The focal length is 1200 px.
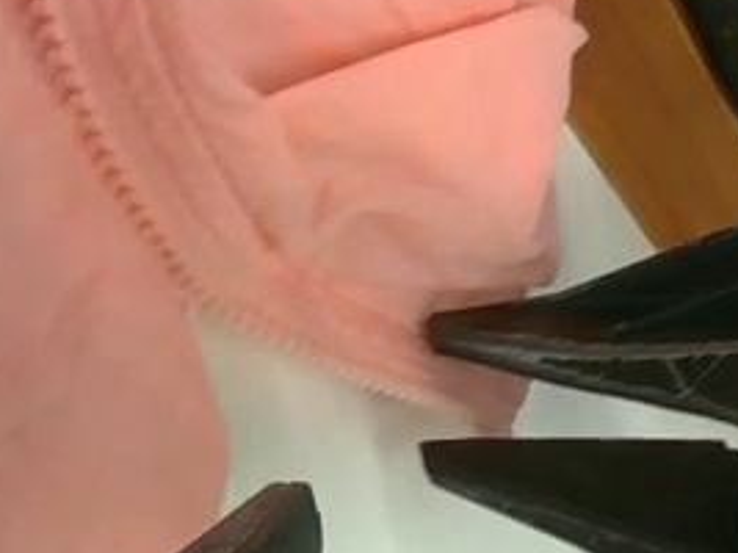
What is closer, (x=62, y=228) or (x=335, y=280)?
(x=62, y=228)

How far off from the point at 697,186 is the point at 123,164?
0.226m

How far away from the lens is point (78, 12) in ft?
0.569

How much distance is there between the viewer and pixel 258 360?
244 millimetres

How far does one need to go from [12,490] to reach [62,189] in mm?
43

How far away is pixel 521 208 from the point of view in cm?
22.3

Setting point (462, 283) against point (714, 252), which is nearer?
point (462, 283)

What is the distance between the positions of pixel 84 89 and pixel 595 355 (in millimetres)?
102

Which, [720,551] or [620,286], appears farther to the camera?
[620,286]

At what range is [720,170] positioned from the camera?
351mm

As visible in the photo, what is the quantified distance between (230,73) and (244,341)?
0.075m

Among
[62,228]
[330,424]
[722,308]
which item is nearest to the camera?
[62,228]

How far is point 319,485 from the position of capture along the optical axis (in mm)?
255

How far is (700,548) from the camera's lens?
22.1cm

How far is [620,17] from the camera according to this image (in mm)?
313

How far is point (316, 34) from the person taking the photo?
19.5 centimetres

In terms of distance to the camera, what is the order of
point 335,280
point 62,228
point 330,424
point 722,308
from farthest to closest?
1. point 330,424
2. point 722,308
3. point 335,280
4. point 62,228

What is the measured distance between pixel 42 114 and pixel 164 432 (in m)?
0.048

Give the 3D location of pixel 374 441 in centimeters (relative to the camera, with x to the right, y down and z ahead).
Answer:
(0.2, 3.7, 27.1)

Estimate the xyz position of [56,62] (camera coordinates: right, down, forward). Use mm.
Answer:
(-42, -29, 175)

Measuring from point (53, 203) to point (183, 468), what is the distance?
42mm

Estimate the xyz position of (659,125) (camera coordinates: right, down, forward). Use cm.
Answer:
(8.5, -4.4, 34.4)

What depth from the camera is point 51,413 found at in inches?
6.76
